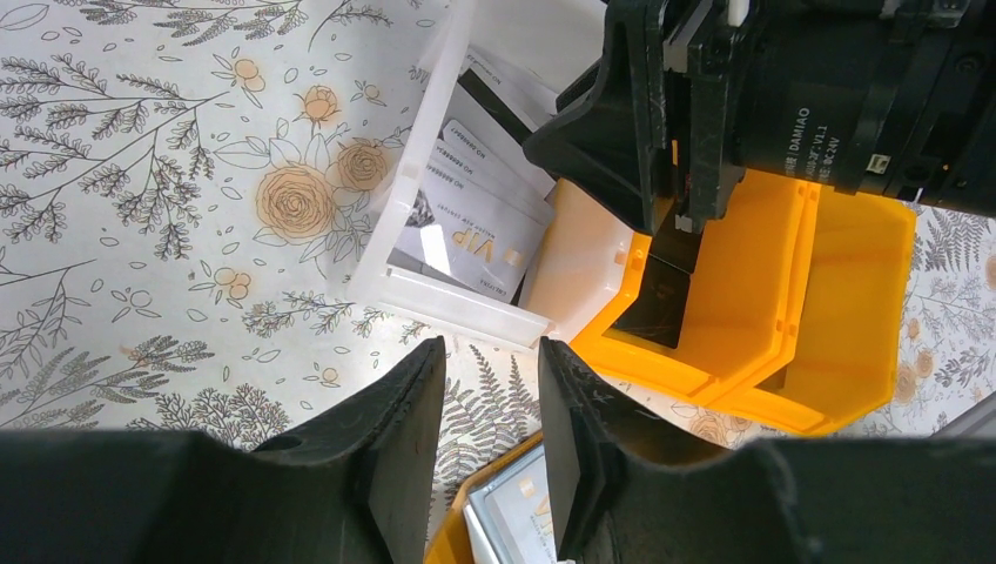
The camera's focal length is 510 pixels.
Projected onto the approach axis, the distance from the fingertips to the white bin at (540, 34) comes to 220 millimeters.
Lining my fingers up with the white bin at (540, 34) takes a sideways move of 25 millimeters to the right.
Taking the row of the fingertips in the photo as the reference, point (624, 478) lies below it.
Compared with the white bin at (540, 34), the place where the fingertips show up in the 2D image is lower.
